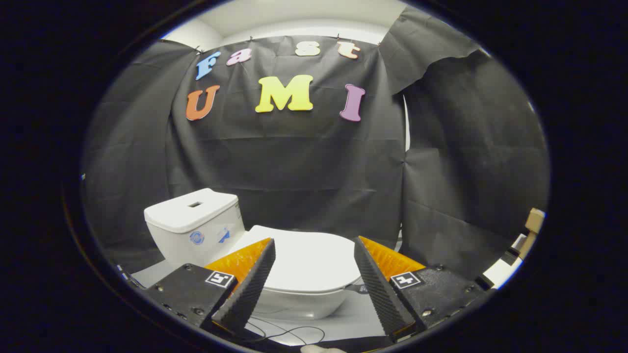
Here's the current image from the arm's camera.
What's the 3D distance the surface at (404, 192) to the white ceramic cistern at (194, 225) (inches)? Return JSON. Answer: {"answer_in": 44.3}
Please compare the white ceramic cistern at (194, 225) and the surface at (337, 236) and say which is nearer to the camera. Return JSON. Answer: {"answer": "white ceramic cistern at (194, 225)"}
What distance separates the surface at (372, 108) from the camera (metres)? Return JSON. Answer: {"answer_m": 0.959}
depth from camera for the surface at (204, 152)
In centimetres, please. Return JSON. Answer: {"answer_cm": 97.4}
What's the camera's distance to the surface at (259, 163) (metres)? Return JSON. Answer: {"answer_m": 1.040}
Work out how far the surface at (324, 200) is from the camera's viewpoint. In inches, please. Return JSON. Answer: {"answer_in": 45.0}
